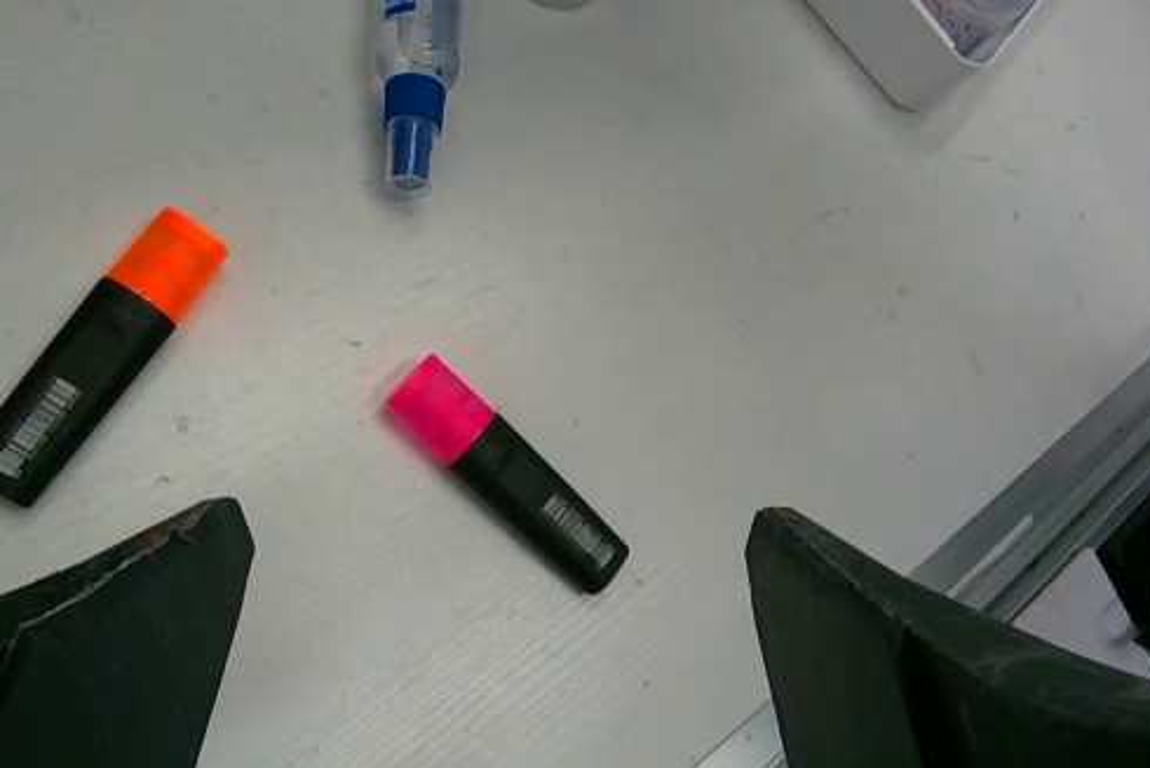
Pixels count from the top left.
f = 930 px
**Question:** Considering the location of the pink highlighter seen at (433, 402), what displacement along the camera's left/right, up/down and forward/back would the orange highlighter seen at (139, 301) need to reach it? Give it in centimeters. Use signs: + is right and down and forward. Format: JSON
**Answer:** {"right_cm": 9.0, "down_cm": 3.1, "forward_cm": 3.0}

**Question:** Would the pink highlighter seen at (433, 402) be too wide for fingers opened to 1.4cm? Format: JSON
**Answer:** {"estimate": true}

